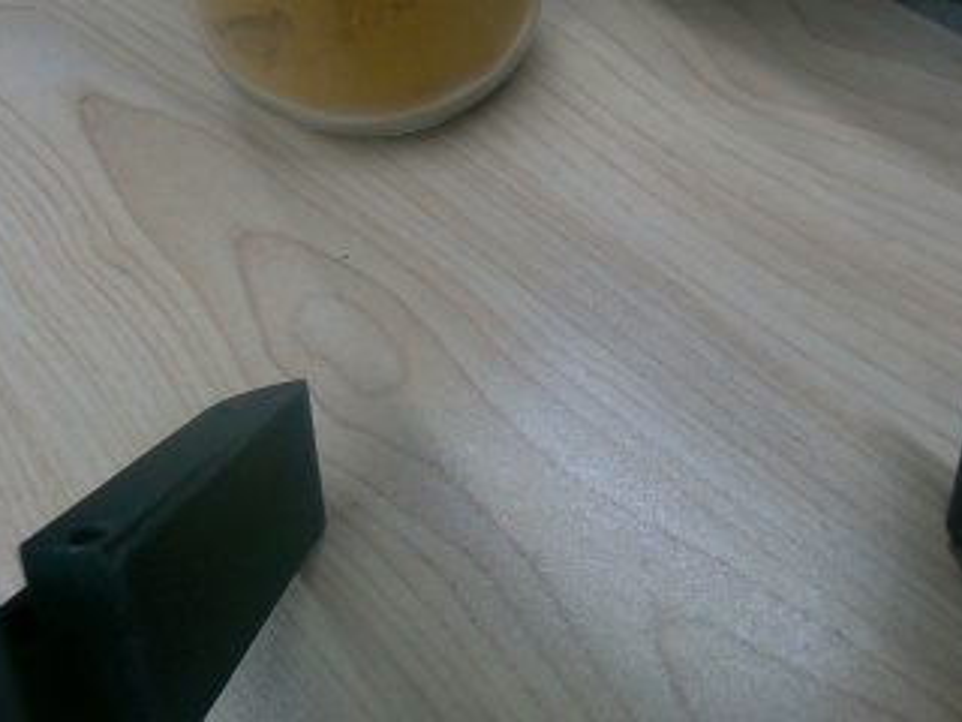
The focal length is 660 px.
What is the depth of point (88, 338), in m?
0.101
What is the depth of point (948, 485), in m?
0.088
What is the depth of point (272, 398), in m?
0.070
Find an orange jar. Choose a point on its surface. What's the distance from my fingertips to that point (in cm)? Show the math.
Where the fingertips would meet: at (627, 399), depth ≈ 11.2 cm
Orange jar: at (368, 67), depth ≈ 10.1 cm
Ahead = object depth - fingertip depth = 10.1 - 11.2 = -1.1 cm
Right of the fingertips ≈ -4.1 cm
Down from the fingertips ≈ -5.2 cm
Total distance = √(ahead² + right² + down²) = √((-1.1)² + (-4.1)² + (-5.2)²) = 6.7 cm
